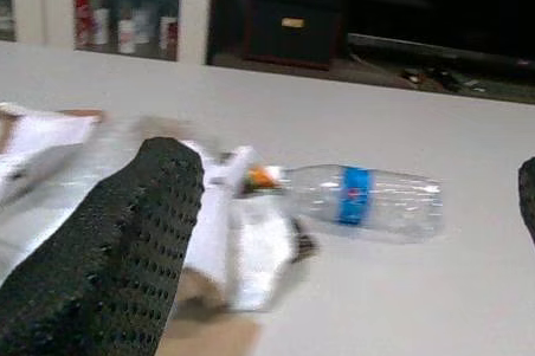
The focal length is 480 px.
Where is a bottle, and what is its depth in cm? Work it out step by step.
Pixel: (388, 201)
Opposite edges: (353, 226), (364, 169)
Size in the image = sqrt((364 - 353)^2 + (226 - 169)^2) = 58 px
Physical size ≈ 4.8 cm
Depth = focal length * physical size / size in the image = 480 * 4.8 / 58 = 39.7 cm
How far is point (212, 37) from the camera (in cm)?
119.1
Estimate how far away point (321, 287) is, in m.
0.328
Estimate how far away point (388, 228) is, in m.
0.402
